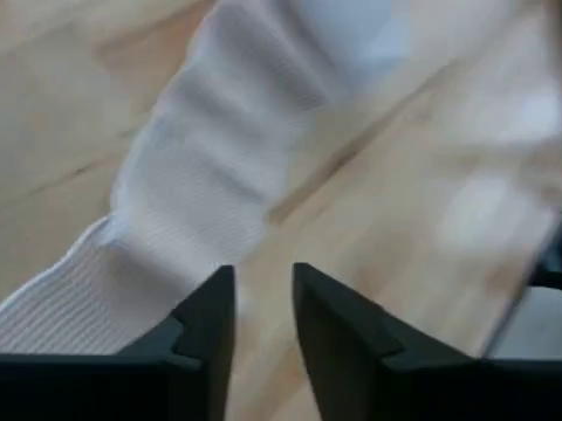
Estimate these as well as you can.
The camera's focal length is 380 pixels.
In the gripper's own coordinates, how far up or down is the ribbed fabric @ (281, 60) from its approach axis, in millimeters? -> 63 mm up.
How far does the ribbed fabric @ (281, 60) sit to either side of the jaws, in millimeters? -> 19 mm right.
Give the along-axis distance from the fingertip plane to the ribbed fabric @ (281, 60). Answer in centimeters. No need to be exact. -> 12 cm.
